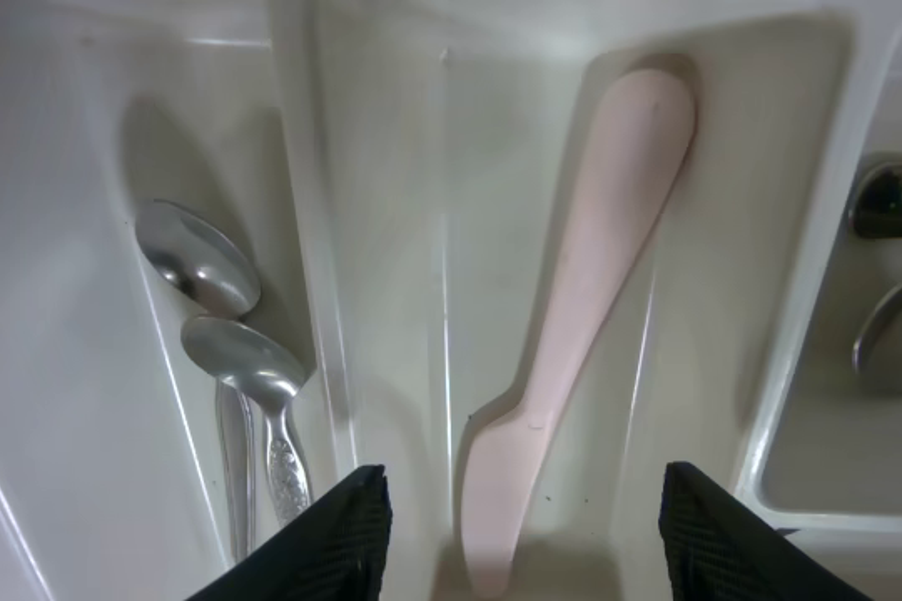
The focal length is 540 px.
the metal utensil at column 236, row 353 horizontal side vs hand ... Left.
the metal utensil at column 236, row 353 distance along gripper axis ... 54 mm.
